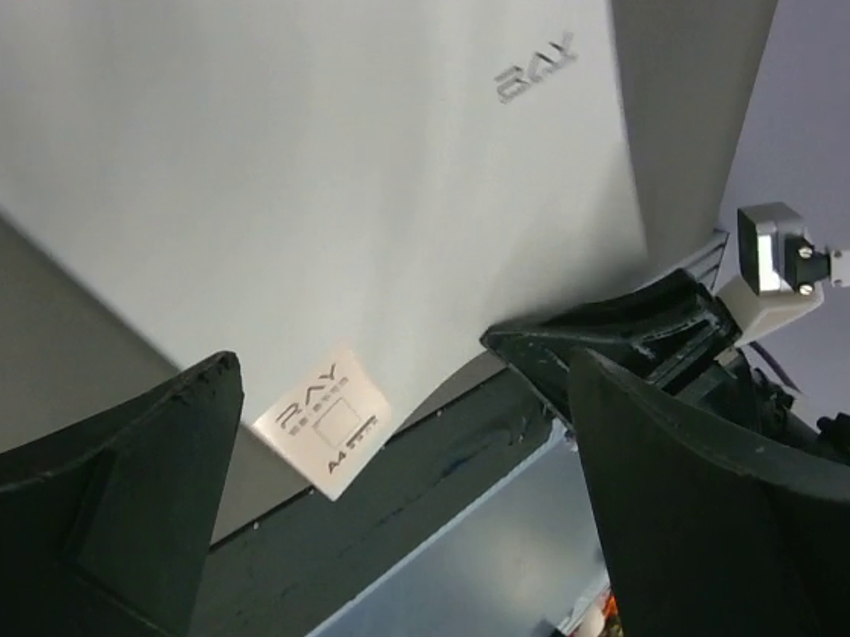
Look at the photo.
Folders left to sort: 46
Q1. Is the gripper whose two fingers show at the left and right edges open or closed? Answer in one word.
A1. Open

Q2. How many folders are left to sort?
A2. 46 folders

Q3. from the fingertips, is the white cover at [285, 151] under 7 inches away
Reply YES or NO.
A3. YES

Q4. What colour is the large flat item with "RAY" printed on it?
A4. White or light grey

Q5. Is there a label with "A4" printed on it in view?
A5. Yes, there is.

